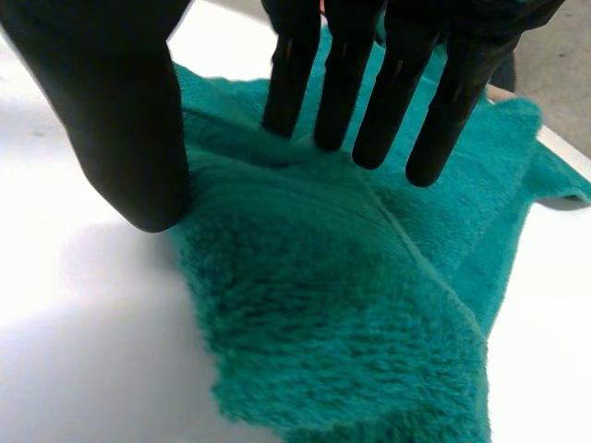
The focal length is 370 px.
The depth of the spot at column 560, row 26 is 639mm.
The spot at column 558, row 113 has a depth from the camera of 648mm.
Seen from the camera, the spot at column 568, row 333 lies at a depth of 199mm.
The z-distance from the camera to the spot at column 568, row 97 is 634mm.
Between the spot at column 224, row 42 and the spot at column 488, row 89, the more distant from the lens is the spot at column 488, row 89.
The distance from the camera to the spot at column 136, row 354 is 132mm.
